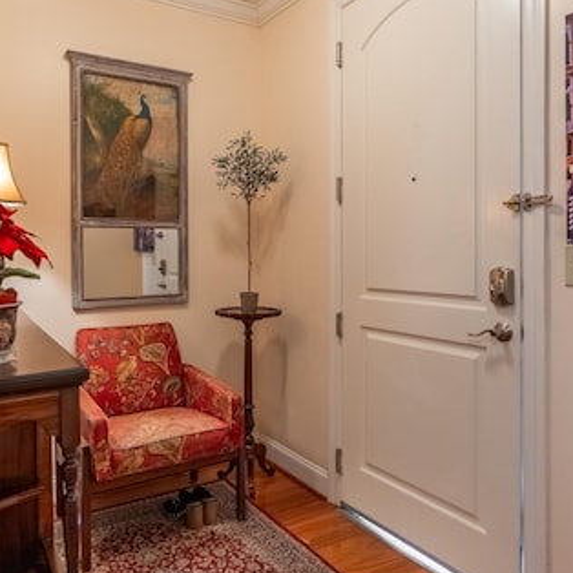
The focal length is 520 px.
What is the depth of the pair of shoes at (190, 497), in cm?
239.1
